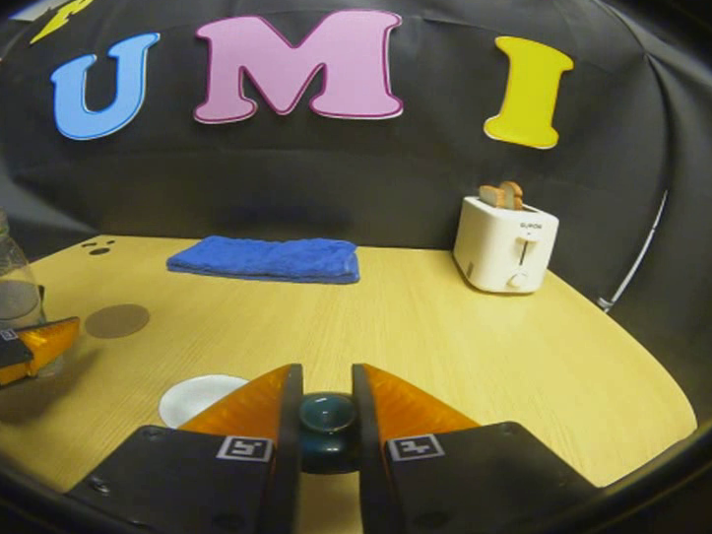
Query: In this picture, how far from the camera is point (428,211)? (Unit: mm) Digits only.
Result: 572
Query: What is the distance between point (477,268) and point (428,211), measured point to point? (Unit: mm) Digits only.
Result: 182
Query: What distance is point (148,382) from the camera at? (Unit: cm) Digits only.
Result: 22.1
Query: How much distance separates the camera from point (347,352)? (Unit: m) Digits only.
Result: 0.316
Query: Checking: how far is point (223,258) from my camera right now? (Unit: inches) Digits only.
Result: 19.5
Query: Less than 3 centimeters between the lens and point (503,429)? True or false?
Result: False
